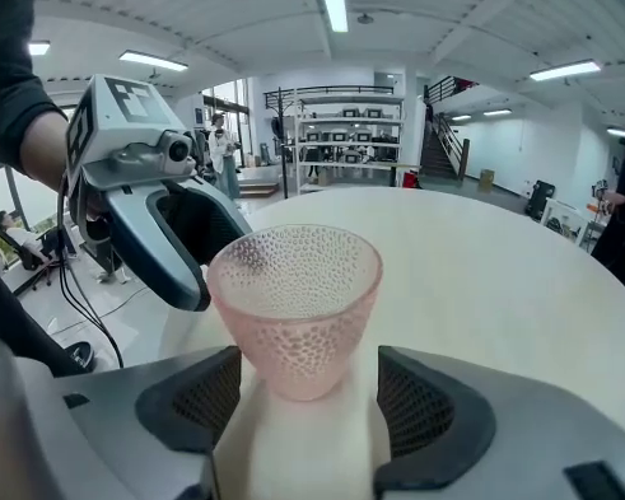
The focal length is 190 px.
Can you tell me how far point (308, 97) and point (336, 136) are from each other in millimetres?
924

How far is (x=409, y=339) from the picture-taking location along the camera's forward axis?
0.510ft

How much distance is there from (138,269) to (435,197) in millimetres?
808

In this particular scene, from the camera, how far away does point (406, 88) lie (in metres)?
2.901

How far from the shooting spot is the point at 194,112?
4.328 m

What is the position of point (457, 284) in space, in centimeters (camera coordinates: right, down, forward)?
(19.5, 4.5, 22.1)

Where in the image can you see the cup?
(297, 302)

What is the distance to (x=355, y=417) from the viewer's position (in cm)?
10.1

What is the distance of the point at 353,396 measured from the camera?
0.376ft

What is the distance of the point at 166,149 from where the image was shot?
11.9 cm

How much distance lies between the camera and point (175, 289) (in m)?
0.087

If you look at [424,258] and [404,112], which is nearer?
[424,258]

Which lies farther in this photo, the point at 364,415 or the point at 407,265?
the point at 407,265

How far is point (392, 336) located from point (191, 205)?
218 mm

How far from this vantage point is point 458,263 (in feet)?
0.864

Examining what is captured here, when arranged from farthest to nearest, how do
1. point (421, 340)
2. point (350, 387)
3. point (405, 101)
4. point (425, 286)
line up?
point (405, 101) → point (425, 286) → point (421, 340) → point (350, 387)

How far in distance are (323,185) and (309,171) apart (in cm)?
61.0

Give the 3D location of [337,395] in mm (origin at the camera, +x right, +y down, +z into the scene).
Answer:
(19, 103, 116)
